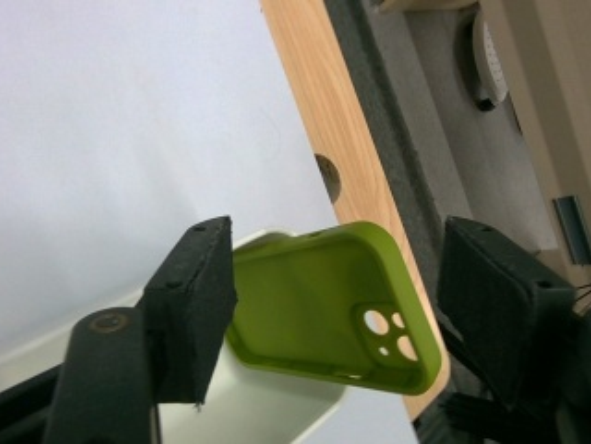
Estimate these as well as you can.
- lens-to-surface at (324,208) distance: 13 inches
- camera range to the surface at (163,300): 3 inches
- viewer distance to the green phone case at (331,306): 7 inches
- farther object (the surface at (488,54) | the surface at (529,34)): the surface at (488,54)
